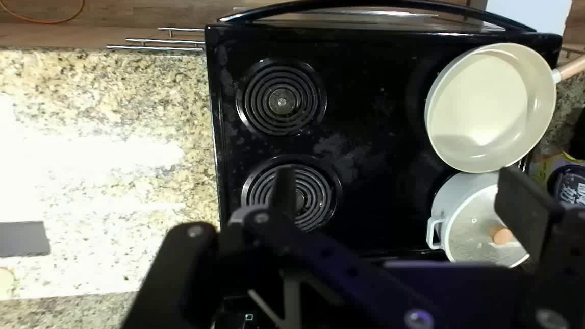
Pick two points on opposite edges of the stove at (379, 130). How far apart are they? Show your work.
Actual size ≈ 56.0 cm
Edge pixels: (375, 256), (383, 24)
Size in pixels = sqrt((383 - 375)^2 + (256 - 24)^2) = 232 px
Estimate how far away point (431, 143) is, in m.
0.785
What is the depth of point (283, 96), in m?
0.760
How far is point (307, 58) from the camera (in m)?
0.742
